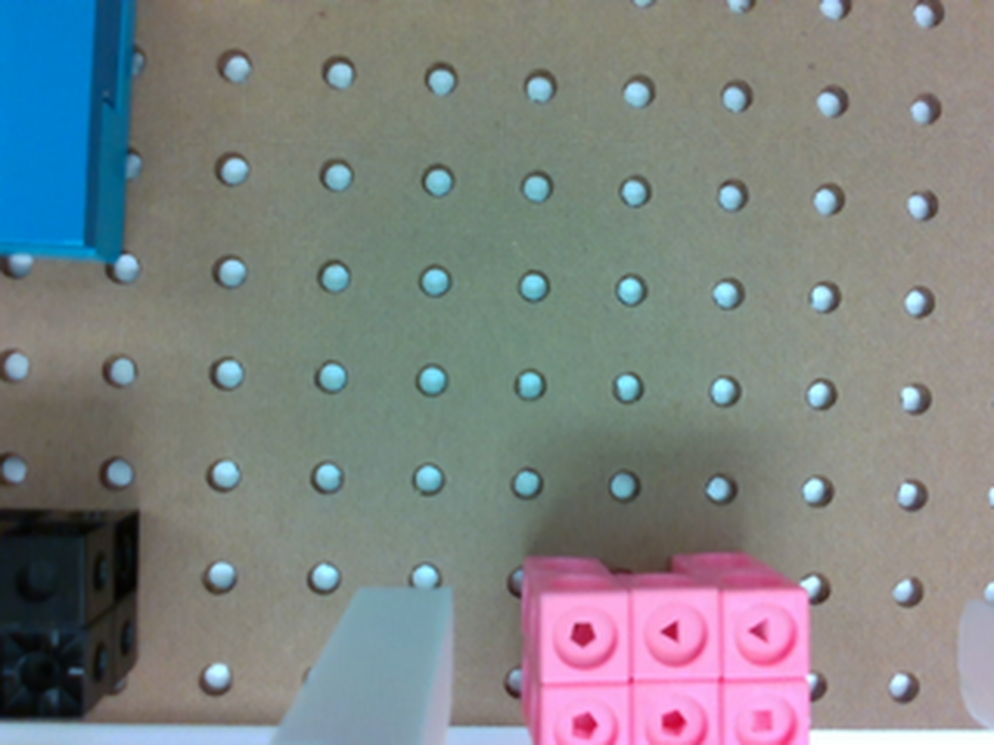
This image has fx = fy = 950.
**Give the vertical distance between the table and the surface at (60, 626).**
0.037 m.

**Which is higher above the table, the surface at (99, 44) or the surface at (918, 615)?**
The surface at (99, 44).

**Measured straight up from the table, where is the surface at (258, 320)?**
0.000 m.

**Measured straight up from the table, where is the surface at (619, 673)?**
0.040 m.

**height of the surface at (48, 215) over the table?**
0.030 m.

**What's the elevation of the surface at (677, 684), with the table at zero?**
0.039 m.

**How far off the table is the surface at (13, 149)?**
0.030 m.

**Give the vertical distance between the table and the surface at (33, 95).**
0.030 m.

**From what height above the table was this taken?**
0.241 m.

